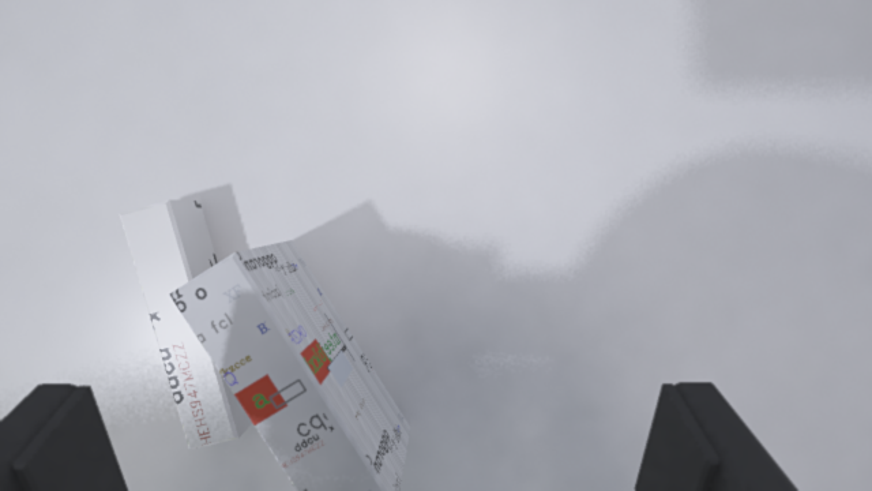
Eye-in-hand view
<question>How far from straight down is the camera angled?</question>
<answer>About 5 deg.</answer>
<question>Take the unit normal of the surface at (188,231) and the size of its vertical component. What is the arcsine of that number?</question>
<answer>About 0 deg.</answer>
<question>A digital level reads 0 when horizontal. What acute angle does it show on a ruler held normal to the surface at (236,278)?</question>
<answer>About 89 deg.</answer>
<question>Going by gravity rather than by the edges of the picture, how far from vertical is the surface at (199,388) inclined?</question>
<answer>About 90 deg.</answer>
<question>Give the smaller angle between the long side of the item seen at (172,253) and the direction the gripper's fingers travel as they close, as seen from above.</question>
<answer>About 75 deg.</answer>
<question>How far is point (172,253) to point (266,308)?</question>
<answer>About 0.04 meters.</answer>
